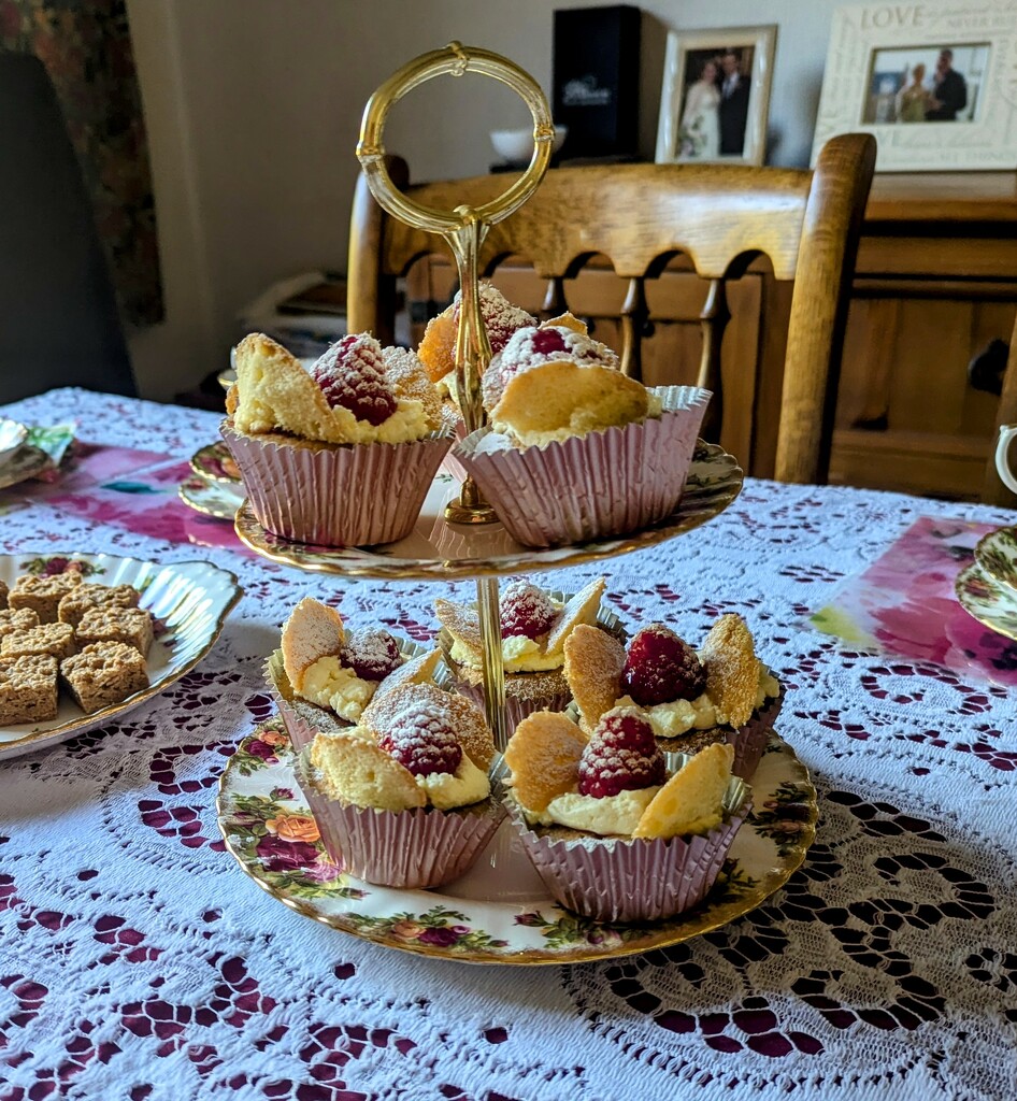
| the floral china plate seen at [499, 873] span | 7.8 in |
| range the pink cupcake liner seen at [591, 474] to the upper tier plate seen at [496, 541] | 2.1 in |
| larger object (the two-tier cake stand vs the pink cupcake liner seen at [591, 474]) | the two-tier cake stand |
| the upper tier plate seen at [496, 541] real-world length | 6.9 in |
